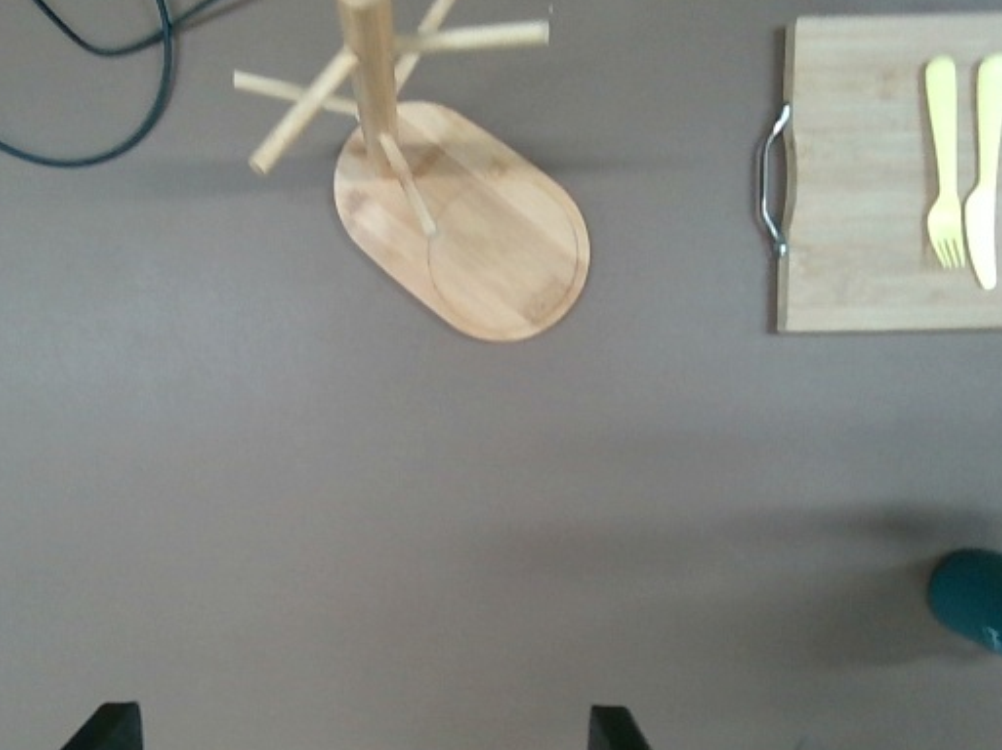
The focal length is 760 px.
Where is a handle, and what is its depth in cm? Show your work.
Location: (995, 73)
Edges: (993, 55), (993, 186)
Size in the image = 186 − 55 = 131 px
True size ≈ 9.6 cm
Distance = focal length × true size / size in the image = 760 × 9.6 / 131 = 55.7 cm
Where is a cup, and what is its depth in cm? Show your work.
Location: (981, 586)
Edges: (979, 549), (979, 643)
Size in the image = 643 − 549 = 94 px
True size ≈ 7.8 cm
Distance = focal length × true size / size in the image = 760 × 7.8 / 94 = 63.1 cm
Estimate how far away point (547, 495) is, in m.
0.633
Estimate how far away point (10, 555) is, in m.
0.636
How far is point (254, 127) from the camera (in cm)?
60.0
